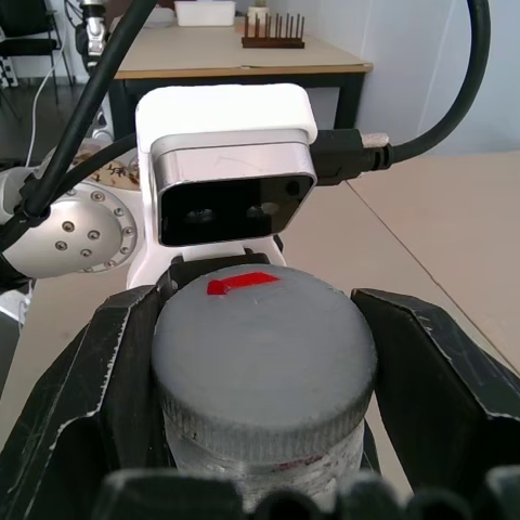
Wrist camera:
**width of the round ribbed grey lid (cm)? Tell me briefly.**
Roughly 4.3 centimetres.

